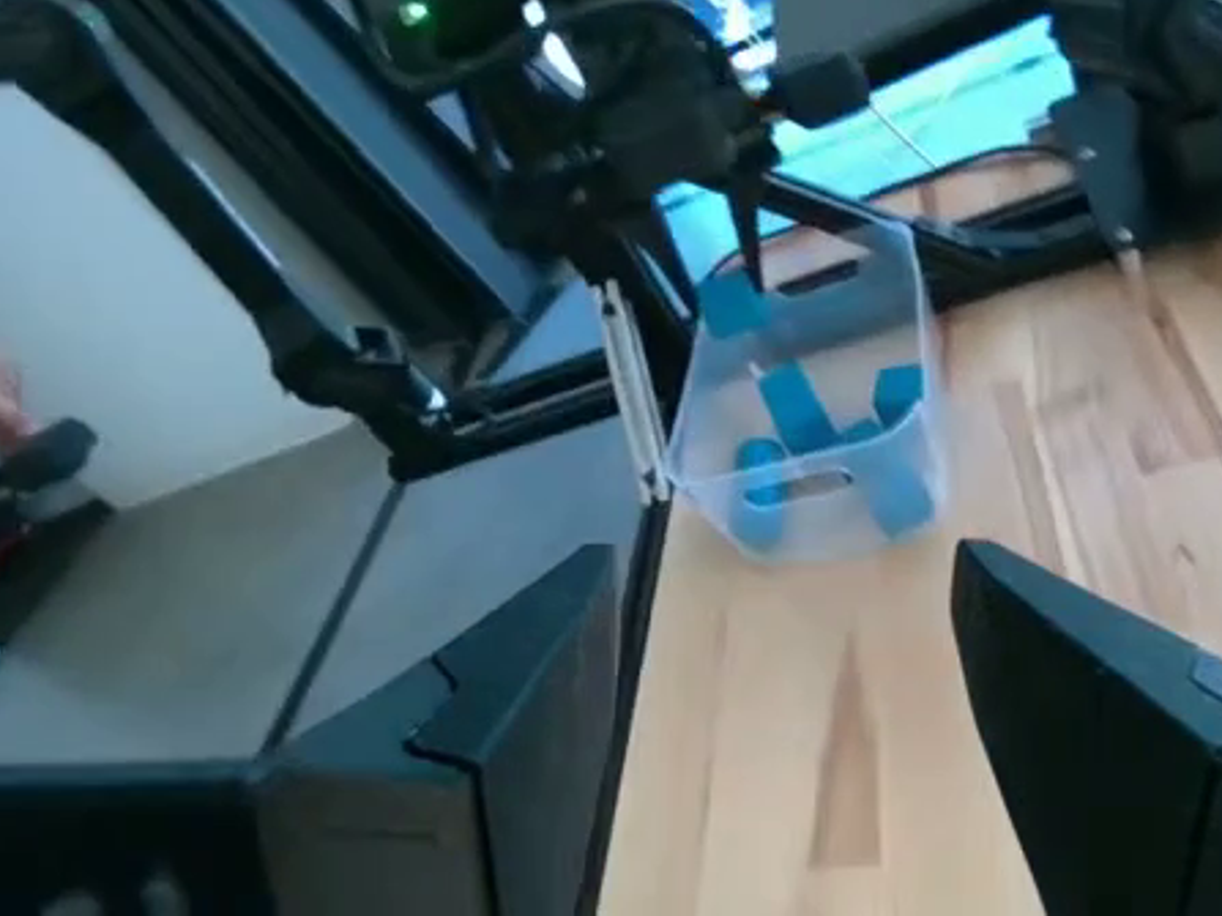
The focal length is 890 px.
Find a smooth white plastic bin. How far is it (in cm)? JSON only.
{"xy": [848, 304], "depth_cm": 59.6}
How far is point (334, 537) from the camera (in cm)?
255.0
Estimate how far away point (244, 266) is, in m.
0.609
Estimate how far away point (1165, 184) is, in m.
0.544
